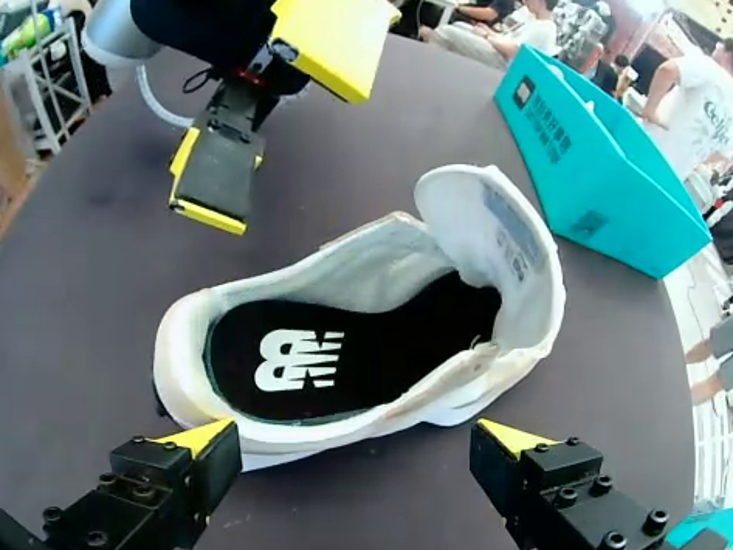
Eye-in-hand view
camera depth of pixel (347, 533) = 6.3 inches.
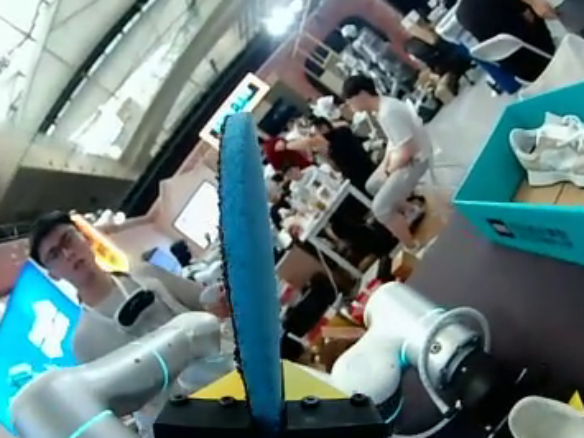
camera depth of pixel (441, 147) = 134.2 inches.
